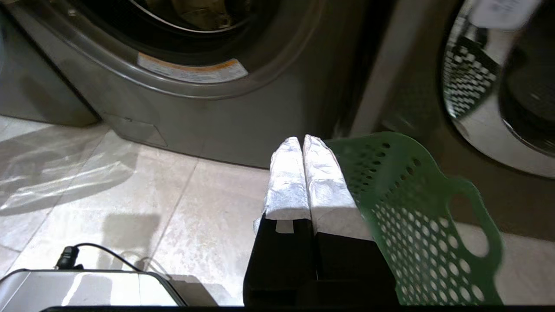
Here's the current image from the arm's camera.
measured depth of the surface at 356,40 = 47.0 centimetres.
measured depth of the surface at 25,216 = 79.0 centimetres.
measured depth of the surface at 161,110 = 70.0 centimetres.
measured depth of the surface at 284,36 = 49.5 centimetres.
measured depth of the surface at 108,134 = 92.9 centimetres.
measured depth of the surface at 442,163 = 58.2 centimetres.
camera-to-surface at 394,167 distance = 61.4 centimetres.
